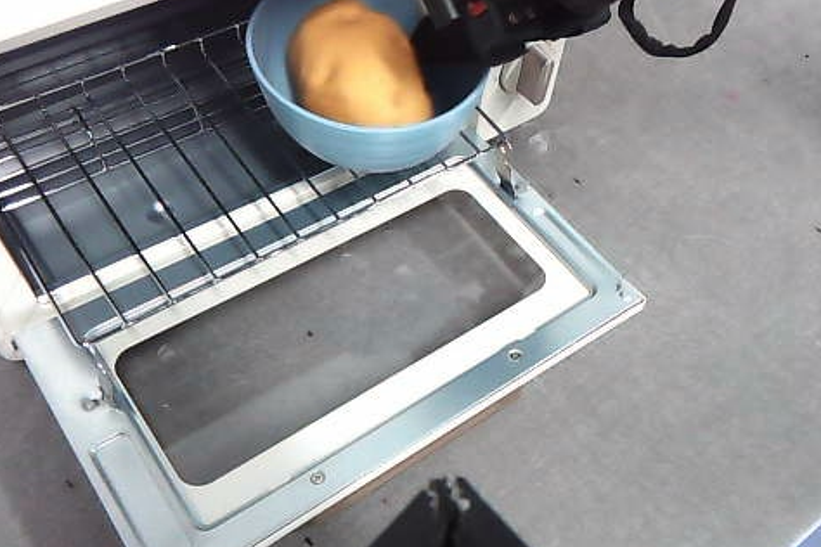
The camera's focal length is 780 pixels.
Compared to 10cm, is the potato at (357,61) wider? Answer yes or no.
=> no
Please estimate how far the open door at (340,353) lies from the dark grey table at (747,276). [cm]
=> 26.4cm
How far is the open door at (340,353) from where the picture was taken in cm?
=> 45.2cm
